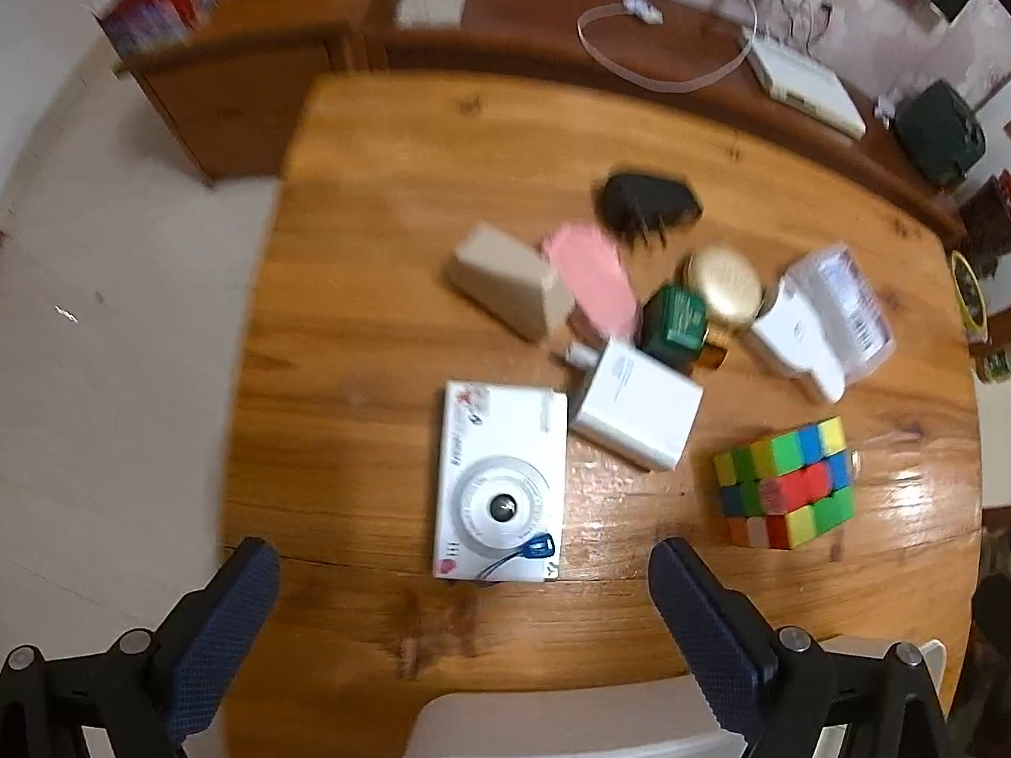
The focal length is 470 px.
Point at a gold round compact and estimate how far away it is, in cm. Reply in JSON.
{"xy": [723, 284], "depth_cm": 23.7}
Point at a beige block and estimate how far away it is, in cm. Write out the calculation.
Position in the image: (511, 280)
Opposite edges: (459, 243), (566, 321)
Span in the image = sqrt((566 - 459)^2 + (321 - 243)^2) = 132 px
Actual span: about 6.5 cm
Depth = focal length * actual span / span in the image = 470 * 6.5 / 132 = 23.1 cm
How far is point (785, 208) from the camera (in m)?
0.271
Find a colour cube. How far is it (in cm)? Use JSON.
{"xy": [788, 485], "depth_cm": 17.7}
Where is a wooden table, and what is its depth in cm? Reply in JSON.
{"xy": [383, 223], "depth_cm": 25.1}
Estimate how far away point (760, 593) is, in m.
0.221
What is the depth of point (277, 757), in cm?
19.4
